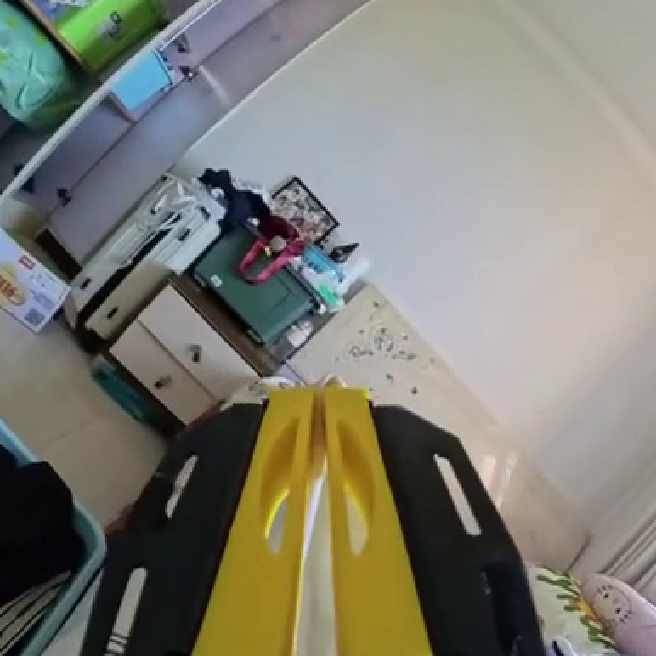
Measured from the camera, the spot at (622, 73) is two hundred six centimetres away.
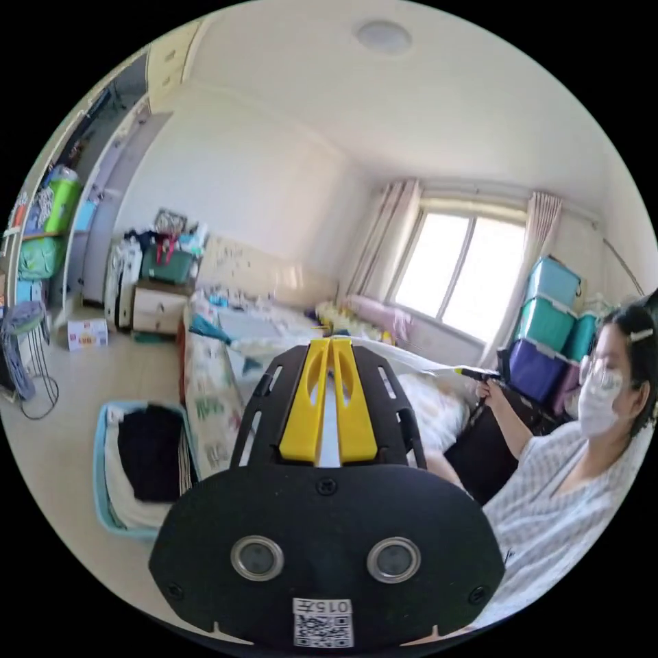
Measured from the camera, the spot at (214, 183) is one hundred thirty-three centimetres away.
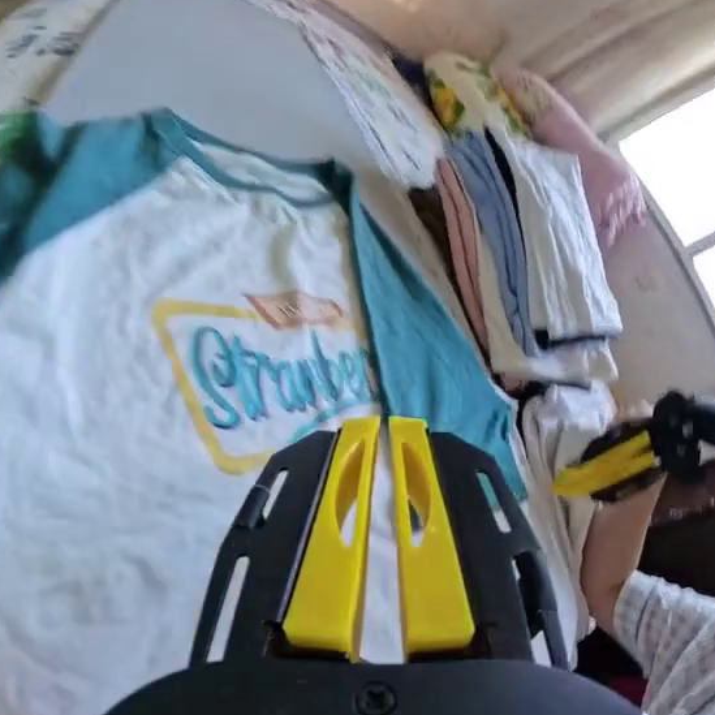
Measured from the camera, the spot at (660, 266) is one hundred eighteen centimetres away.
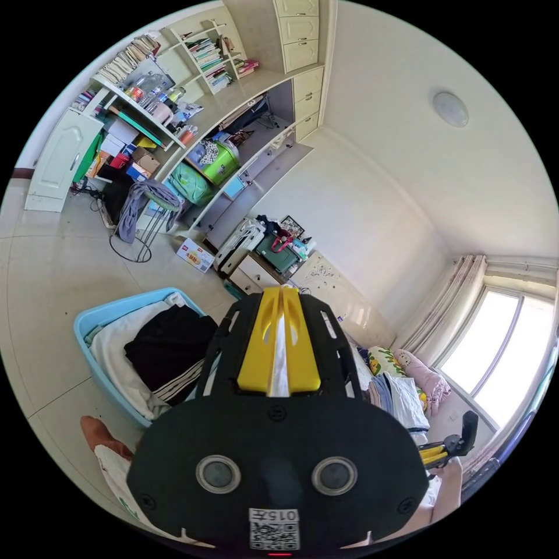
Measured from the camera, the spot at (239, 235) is one hundred sixty-eight centimetres away.
